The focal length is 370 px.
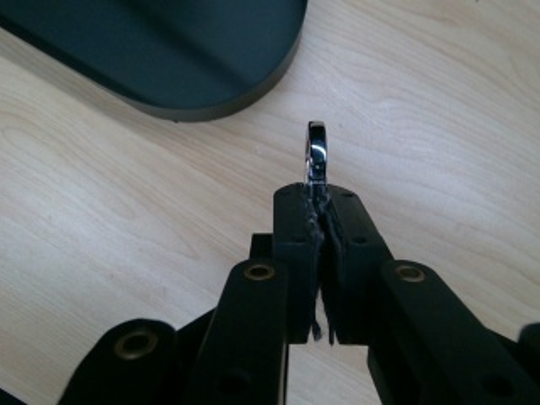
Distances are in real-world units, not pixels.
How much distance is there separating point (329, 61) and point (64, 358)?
0.853 ft

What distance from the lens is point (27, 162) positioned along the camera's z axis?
0.243 meters

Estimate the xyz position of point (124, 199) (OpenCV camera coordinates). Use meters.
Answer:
(-0.095, -0.002, 0.242)

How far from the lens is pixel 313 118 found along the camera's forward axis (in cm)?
24.6

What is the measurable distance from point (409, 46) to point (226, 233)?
0.179 meters

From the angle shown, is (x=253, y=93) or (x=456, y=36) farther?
(x=456, y=36)

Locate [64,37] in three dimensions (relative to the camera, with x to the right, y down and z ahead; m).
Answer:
(-0.135, -0.109, 0.246)

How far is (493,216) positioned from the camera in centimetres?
24.3

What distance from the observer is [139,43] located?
0.246 metres

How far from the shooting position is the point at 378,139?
0.245 metres

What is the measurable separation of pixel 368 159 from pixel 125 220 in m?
0.165

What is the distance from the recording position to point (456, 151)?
0.806ft

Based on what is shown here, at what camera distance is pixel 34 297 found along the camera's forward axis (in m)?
0.238

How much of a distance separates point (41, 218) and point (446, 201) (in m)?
0.267

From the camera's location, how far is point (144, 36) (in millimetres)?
246
